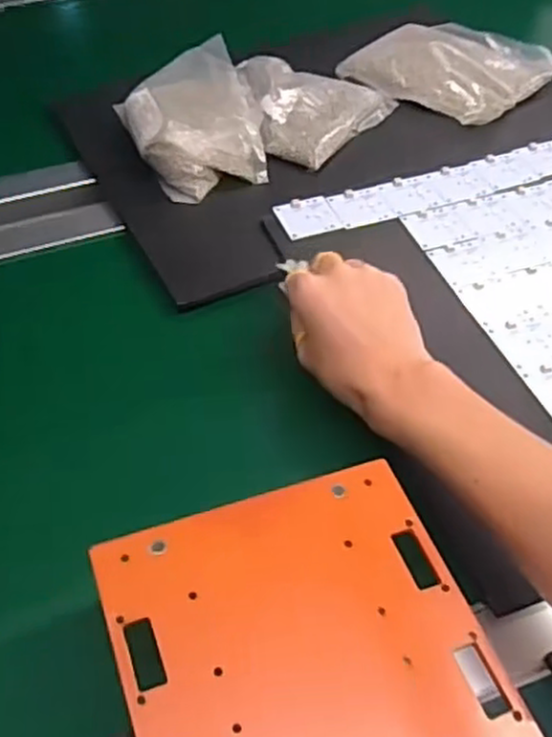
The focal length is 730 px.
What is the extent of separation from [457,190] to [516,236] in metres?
0.071

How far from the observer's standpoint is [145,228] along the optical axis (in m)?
0.634

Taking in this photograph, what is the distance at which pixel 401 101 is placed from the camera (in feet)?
2.392

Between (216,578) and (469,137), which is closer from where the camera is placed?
(216,578)

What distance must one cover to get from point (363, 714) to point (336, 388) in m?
0.196

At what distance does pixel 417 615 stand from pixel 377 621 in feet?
0.062

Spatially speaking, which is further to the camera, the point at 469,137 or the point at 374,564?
the point at 469,137

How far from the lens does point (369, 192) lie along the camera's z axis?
0.628 metres

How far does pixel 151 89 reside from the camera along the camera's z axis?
2.190 feet

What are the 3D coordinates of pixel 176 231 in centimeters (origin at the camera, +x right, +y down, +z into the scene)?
(-8.7, -12.0, 62.9)

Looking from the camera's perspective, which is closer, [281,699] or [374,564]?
[281,699]

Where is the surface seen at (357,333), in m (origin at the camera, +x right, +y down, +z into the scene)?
(0.049, -0.021, 0.446)

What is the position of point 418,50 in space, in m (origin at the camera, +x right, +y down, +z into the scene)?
(0.147, -0.330, 0.758)

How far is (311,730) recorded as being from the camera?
305mm

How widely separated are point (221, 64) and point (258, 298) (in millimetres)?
247

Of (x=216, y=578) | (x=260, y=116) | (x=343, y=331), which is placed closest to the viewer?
(x=216, y=578)

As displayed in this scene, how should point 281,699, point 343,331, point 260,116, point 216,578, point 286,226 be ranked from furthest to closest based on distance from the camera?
point 260,116 → point 286,226 → point 343,331 → point 216,578 → point 281,699

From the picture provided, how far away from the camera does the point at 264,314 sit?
2.001ft

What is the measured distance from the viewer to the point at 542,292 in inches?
21.89

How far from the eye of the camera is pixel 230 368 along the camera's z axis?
2.067 ft

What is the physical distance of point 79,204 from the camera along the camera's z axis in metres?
0.667

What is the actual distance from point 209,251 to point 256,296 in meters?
0.059

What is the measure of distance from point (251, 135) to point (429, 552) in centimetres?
42.6
